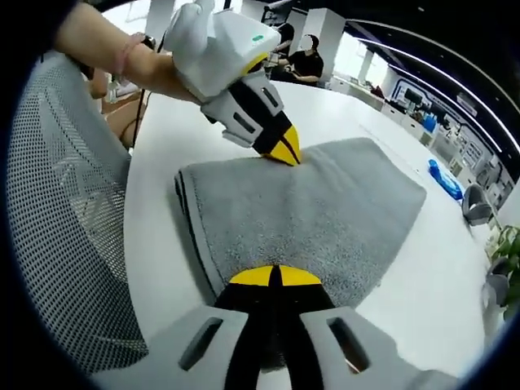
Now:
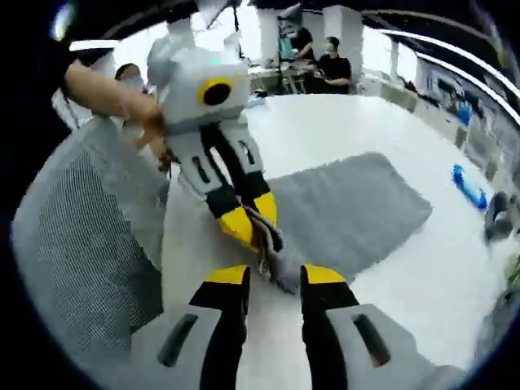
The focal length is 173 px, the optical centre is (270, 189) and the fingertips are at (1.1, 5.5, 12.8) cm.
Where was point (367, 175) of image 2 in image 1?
[364, 158]
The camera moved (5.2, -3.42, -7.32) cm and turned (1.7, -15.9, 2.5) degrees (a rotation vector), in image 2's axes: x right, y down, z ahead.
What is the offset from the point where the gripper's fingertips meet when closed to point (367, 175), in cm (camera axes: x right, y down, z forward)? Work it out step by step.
Same point in image 1: (364, 158)
Lens distortion: large, but it mostly cancels out here
With the camera's turn undone = (364, 158) rotated by (-1.7, 15.9, -2.5) degrees = (437, 151)
Disparity in x = 437 - 367 = 70 px
Pixels from centre = 437 - 270 = 167 px
Depth = (focal length * move right - pixels from centre * move ahead) / disparity = (173 * 5.2 - 167 * (-7.32)) / 70 = (899.6 - (-1222.44)) / 70 = 2122.04 / 70 = 30.3 cm
Right of the camera: about 19.5 cm
Down from the camera: about -2.6 cm
Offset = (right, down, depth) - fingertips = (19.5, -2.6, 30.3) - (1.1, 5.5, 12.8) = (18.4, -8.1, 17.5) cm
Between the fingers? no
